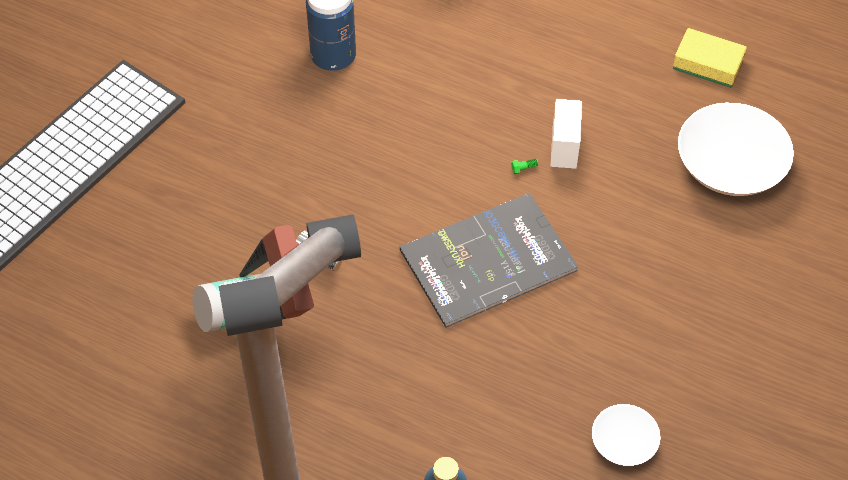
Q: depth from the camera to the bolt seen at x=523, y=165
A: Approximately 2.22 m.
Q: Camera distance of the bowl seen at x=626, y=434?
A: Looks like 1.99 m.
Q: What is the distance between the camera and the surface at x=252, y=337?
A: That's 1.52 m.
